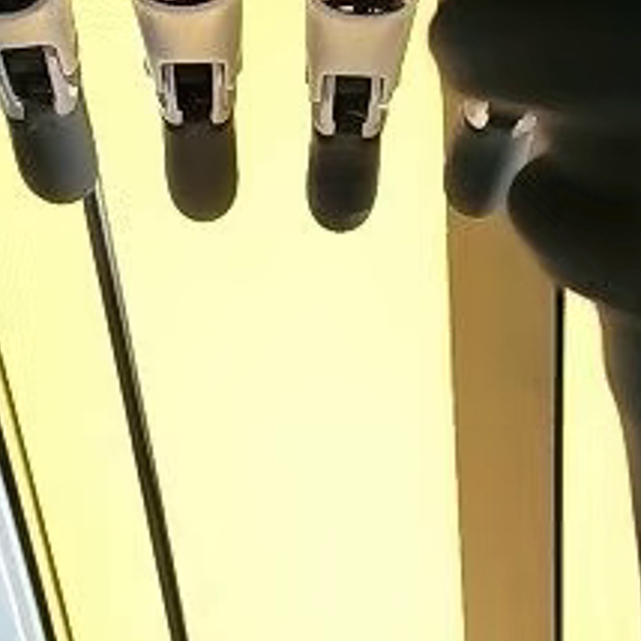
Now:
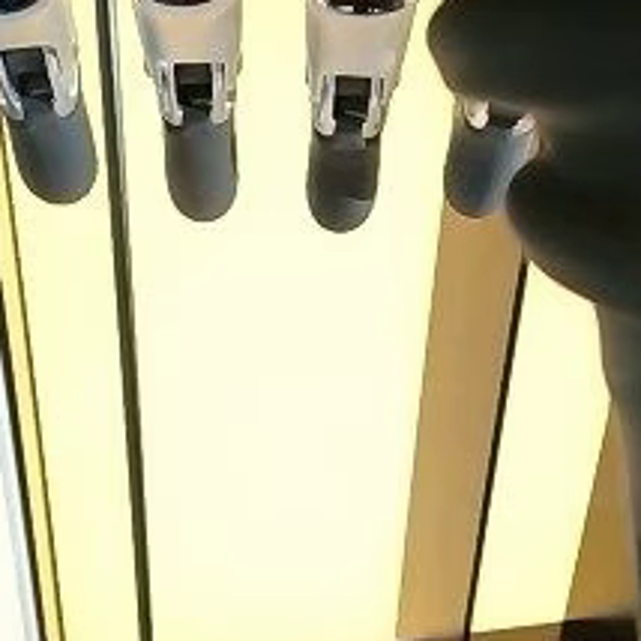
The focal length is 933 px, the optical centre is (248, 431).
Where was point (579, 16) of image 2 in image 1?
on the gripper
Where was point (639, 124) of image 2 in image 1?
on the gripper
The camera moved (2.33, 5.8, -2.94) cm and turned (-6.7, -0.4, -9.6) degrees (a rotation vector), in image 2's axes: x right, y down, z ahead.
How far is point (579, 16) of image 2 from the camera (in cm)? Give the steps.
Same point in image 1: it moves with the camera, so can't triangulate
Depth by eye ≈ 5.6 cm
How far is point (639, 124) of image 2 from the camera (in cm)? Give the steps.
Same point in image 1: it moves with the camera, so can't triangulate
Depth by eye ≈ 5.7 cm
